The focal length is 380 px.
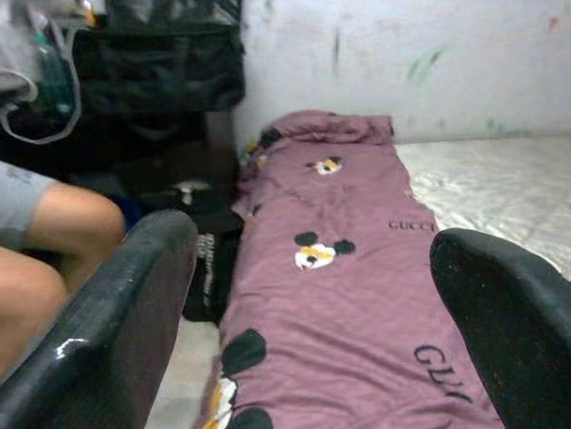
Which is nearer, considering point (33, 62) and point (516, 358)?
point (516, 358)

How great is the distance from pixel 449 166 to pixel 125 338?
130.9 centimetres

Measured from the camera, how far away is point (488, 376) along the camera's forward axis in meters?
0.078

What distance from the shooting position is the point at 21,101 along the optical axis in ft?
3.688

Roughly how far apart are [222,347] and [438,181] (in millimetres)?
812

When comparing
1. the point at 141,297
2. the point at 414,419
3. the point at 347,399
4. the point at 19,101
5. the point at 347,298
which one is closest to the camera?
the point at 141,297

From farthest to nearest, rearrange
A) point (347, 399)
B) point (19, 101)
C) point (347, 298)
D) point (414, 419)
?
point (19, 101) > point (347, 298) > point (347, 399) > point (414, 419)

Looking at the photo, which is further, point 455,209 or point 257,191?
point 257,191

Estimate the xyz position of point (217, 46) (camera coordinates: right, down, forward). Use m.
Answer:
(-0.175, -0.435, 0.986)

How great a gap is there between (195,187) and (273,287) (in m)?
0.585

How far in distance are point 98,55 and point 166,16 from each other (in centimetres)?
40.6

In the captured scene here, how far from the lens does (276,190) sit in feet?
3.576

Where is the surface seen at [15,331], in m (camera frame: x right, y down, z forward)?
(-0.395, 0.172, 0.562)

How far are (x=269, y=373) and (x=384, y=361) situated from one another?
167mm

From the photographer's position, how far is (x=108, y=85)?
0.996 metres

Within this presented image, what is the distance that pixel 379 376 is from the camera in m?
0.522

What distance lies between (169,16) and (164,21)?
0.022 m

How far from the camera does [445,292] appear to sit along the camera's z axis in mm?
95

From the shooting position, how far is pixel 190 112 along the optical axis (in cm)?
103.4

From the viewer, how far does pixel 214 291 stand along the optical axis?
121.1cm

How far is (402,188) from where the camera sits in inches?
40.96

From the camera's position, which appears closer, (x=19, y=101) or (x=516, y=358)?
(x=516, y=358)

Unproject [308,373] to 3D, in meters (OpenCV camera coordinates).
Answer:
(0.034, 0.227, 0.543)
